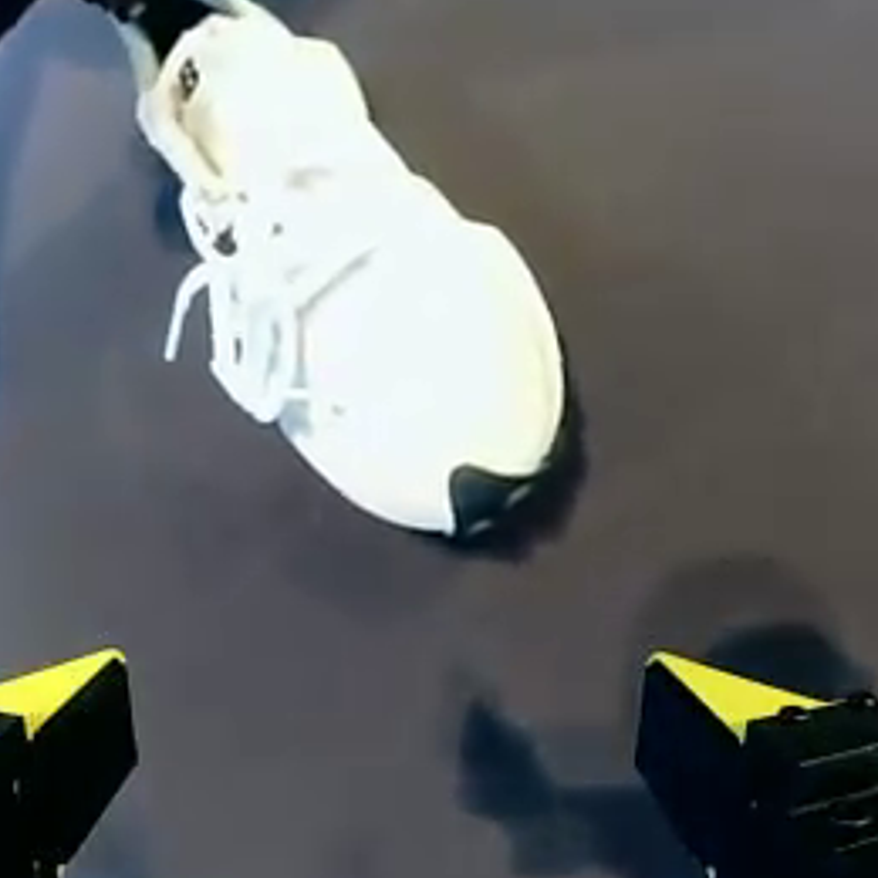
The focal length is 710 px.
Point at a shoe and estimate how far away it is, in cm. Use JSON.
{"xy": [383, 329], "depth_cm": 21.8}
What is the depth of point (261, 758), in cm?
26.8
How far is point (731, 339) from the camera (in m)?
0.239
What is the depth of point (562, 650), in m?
0.233
